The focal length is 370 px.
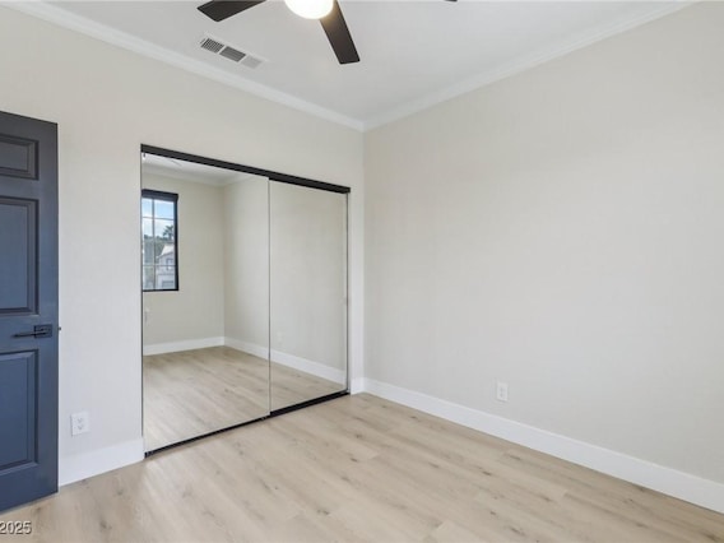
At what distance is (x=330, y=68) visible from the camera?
289 cm

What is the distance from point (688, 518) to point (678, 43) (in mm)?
2617

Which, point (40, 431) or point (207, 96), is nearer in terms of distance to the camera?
point (40, 431)

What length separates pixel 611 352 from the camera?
2328 millimetres

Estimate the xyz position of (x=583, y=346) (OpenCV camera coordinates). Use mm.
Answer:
(1496, 504, 2447)

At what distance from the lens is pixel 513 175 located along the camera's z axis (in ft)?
9.15

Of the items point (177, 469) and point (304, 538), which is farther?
point (177, 469)

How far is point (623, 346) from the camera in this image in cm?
227

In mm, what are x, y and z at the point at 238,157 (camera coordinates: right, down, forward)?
(-1022, -950, 3061)

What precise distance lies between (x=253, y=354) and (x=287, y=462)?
1121 millimetres

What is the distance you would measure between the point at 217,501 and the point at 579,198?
293 centimetres

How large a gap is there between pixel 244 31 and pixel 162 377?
2.52m

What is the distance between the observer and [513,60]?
272cm

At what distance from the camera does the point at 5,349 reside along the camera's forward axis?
202 centimetres

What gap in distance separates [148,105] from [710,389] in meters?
3.92

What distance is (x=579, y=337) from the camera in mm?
2463

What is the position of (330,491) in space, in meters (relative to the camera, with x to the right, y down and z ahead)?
(-0.18, 1.30, 2.17)

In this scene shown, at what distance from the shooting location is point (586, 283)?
2.42m

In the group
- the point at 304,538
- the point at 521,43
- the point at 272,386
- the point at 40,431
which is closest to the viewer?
the point at 304,538

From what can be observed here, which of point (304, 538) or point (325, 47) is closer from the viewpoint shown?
point (304, 538)

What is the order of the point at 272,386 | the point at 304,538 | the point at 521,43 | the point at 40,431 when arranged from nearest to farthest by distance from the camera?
the point at 304,538 < the point at 40,431 < the point at 521,43 < the point at 272,386

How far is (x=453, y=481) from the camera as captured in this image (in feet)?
7.44

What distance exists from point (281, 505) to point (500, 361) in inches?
72.8
